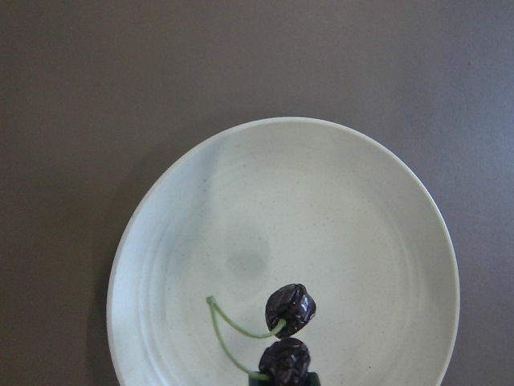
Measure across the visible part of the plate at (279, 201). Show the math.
Real span: about 19.4 cm
Opposite edges: (117, 251), (453, 251)
Span in pixels = 453 - 117 = 336 px
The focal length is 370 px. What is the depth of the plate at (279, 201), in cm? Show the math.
Distance = focal length * real span / span in pixels = 370 * 19.4 / 336 = 21.4 cm
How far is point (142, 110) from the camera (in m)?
0.22
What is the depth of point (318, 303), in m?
0.23
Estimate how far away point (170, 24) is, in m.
0.23
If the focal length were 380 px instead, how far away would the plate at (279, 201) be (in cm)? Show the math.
Distance = focal length * real span / span in pixels = 380 * 19.4 / 336 = 21.9 cm
